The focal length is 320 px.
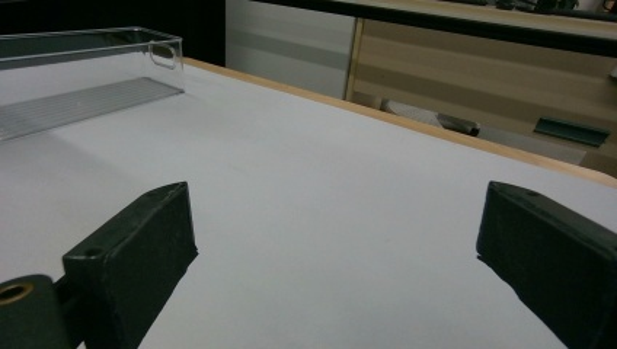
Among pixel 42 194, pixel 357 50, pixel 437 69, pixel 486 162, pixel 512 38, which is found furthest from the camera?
pixel 357 50

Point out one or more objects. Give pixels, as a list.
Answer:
- clear tray (72,93)

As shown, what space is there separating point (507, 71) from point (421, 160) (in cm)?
113.0

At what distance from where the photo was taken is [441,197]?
28.8cm

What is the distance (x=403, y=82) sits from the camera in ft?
4.648

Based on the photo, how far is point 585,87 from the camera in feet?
3.620

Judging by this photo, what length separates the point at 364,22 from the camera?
1.389m

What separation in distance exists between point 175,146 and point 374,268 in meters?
0.233

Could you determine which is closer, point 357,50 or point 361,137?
point 361,137

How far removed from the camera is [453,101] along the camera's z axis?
1.346 meters

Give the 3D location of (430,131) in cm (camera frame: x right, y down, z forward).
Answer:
(18.3, -6.4, 47.4)

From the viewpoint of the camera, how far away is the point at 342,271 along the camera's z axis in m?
0.205

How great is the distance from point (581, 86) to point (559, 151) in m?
0.447

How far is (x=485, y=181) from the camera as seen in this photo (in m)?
0.319

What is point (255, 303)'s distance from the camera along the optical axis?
179mm

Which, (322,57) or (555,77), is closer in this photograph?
(555,77)

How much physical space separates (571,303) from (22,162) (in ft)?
1.217

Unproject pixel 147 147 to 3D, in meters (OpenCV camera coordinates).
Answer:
(-0.161, -0.027, 0.317)
